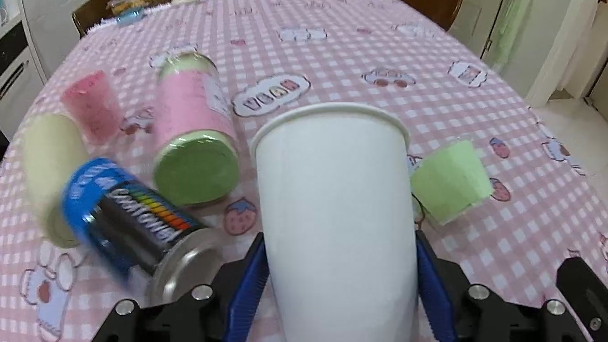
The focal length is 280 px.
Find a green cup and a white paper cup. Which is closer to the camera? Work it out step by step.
Green cup: at (452, 180), depth ≈ 17.6 cm
White paper cup: at (339, 221), depth ≈ 9.1 cm
Depths: 9.1 < 17.6
Answer: white paper cup
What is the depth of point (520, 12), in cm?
151.8
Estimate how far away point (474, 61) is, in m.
0.424
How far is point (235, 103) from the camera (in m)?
0.280
